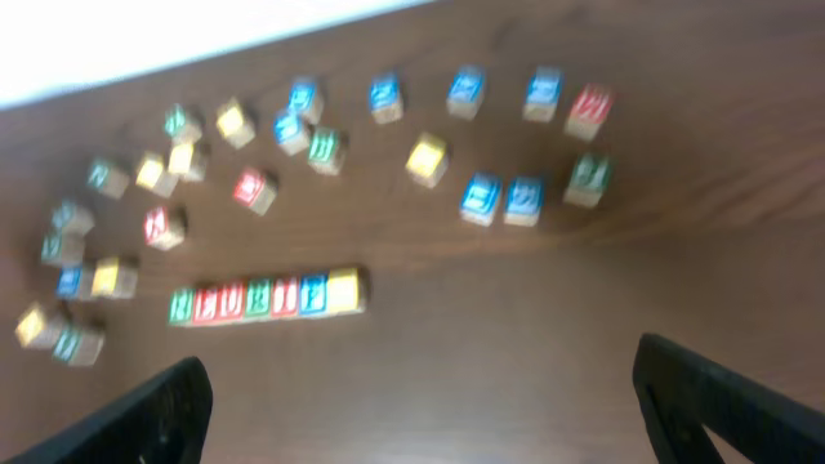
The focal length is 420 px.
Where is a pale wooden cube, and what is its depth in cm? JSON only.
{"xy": [156, 179], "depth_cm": 50.8}
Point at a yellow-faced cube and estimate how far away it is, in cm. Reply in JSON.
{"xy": [428, 156], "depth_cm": 43.1}
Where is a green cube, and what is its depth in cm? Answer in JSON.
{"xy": [259, 290], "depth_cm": 42.7}
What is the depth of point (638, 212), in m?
0.396
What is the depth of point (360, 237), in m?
0.453
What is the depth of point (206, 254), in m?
0.492
